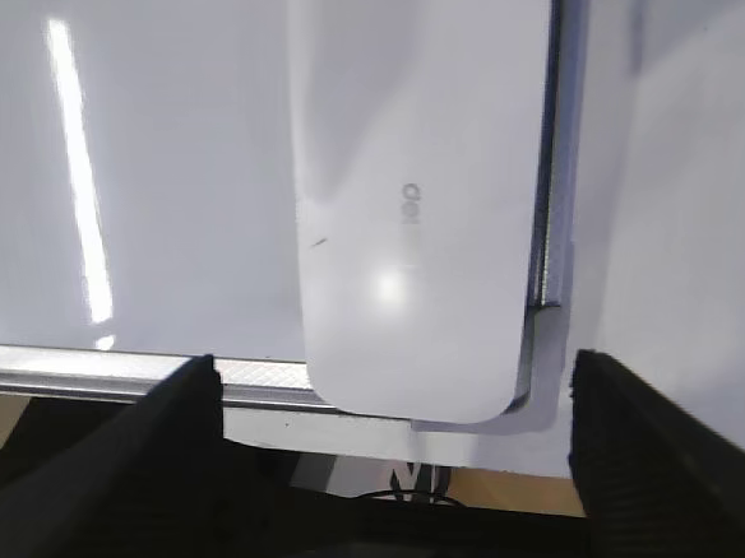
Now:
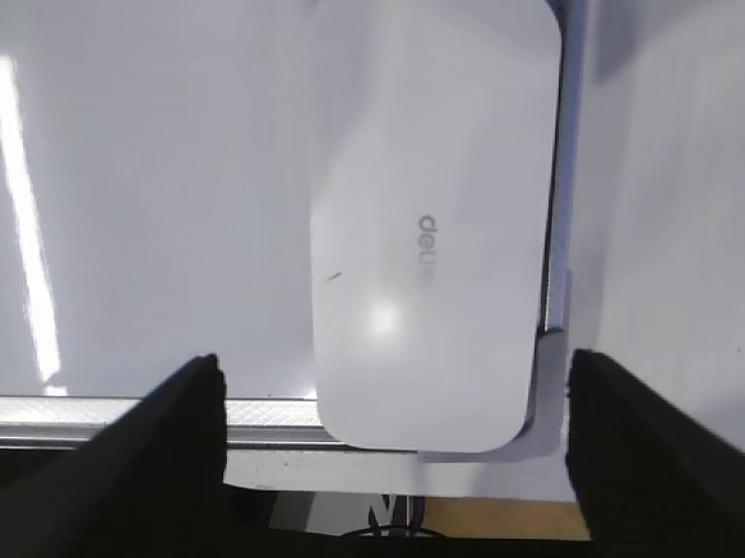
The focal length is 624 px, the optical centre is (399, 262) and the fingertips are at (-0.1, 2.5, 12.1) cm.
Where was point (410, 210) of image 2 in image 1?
[394, 177]
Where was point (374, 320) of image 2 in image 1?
[362, 287]
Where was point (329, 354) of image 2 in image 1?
[318, 321]
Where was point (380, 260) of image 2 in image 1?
[366, 227]
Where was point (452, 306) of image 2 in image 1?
[438, 276]
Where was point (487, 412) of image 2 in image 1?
[476, 383]
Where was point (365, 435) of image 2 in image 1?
[353, 400]
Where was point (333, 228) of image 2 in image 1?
[319, 193]
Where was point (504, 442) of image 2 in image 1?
[494, 415]
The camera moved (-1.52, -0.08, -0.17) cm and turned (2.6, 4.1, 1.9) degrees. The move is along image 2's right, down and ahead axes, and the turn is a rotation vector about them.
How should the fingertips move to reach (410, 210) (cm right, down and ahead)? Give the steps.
Same point in image 1: (394, 177)
Lens distortion: small
Without the rotation = (394, 177) rotated by (-2.6, -4.1, -1.9) degrees = (347, 206)
Parallax in x = 347 - 410 = -63 px
Pixels from centre = 347 - 399 = -52 px
Depth = (focal length * move right - pixels from centre * move ahead) / parallax = (624 * (-1.52) - (-52) * (-0.17)) / (-63) = (-948.48 - 8.84) / (-63) = -957.32 / (-63) = 15.2 cm
Right of the camera = (x - centre x) * depth / focal length = (410 - 399) * 15.2 / 624 = 0.3 cm
Down from the camera = (y - centre y) * depth / focal length = (210 - 262) * 15.2 / 624 = -1.3 cm
From the fingertips = (right, down, depth) - fingertips = (0.3, -1.3, 15.2) - (-0.1, 2.5, 12.1) = (0.4, -3.8, 3.1) cm
Would closing now pinch that exact spot? no
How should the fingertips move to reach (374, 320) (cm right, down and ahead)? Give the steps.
Same point in image 1: (362, 287)
Lens distortion: small
Without the rotation = (362, 287) rotated by (-2.6, -4.1, -1.9) degrees = (318, 318)
Parallax in x = 318 - 374 = -56 px
Pixels from centre = 318 - 399 = -81 px
Depth = (focal length * move right - pixels from centre * move ahead) / parallax = (624 * (-1.52) - (-81) * (-0.17)) / (-56) = (-948.48 - 13.77) / (-56) = -962.25 / (-56) = 17.2 cm
Right of the camera = (x - centre x) * depth / focal length = (374 - 399) * 17.2 / 624 = -0.7 cm
Down from the camera = (y - centre y) * depth / focal length = (320 - 262) * 17.2 / 624 = 1.6 cm
From the fingertips = (right, down, depth) - fingertips = (-0.7, 1.6, 17.2) - (-0.1, 2.5, 12.1) = (-0.6, -0.9, 5.1) cm
Would closing now pinch that exact spot? no
